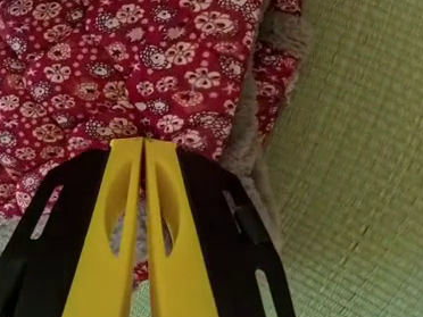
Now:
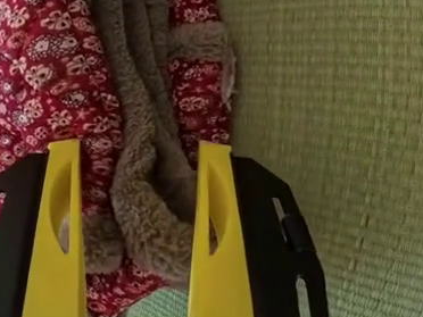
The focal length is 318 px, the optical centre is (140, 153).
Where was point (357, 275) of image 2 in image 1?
[344, 270]
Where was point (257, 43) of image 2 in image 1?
[325, 50]
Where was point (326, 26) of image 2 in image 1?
[390, 63]
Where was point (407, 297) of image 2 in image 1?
[376, 295]
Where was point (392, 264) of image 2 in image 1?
[374, 267]
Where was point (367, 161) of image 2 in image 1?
[382, 184]
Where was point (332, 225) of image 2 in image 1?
[338, 226]
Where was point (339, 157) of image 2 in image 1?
[362, 173]
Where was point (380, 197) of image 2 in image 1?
[382, 214]
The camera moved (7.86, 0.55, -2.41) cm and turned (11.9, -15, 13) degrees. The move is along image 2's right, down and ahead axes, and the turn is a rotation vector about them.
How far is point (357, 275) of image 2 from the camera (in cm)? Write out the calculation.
Match in image 1: (344, 270)
Lens distortion: too large to triangulate
Depth ≈ 15.0 cm
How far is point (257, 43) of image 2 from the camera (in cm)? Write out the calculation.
Match in image 1: (325, 50)
Lens distortion: too large to triangulate
Depth ≈ 18.4 cm
